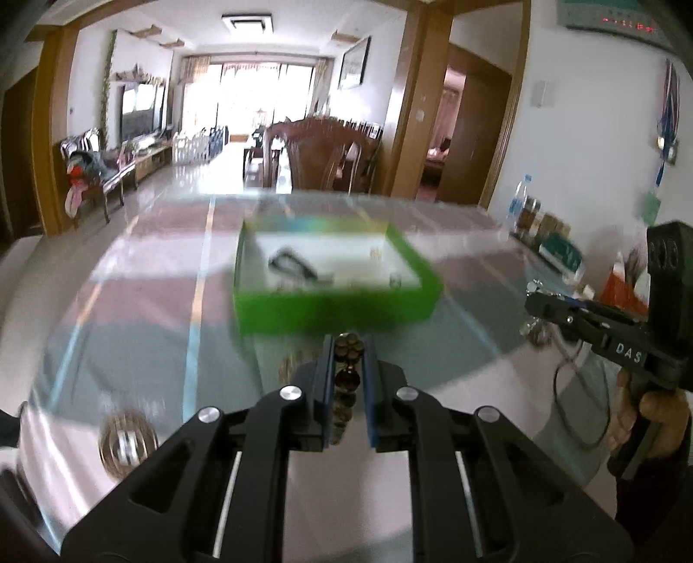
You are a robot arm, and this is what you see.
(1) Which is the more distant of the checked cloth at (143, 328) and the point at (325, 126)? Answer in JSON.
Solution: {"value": "point at (325, 126)"}
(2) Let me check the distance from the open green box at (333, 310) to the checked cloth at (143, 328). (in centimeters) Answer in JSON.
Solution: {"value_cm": 26.1}
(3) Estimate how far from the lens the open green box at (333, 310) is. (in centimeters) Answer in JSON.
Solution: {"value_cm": 32.1}
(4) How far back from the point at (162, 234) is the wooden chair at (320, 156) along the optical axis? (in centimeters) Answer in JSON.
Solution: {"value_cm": 56.6}
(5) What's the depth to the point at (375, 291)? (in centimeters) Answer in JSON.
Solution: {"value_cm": 32.1}
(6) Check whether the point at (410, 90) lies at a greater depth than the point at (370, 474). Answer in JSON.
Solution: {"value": true}
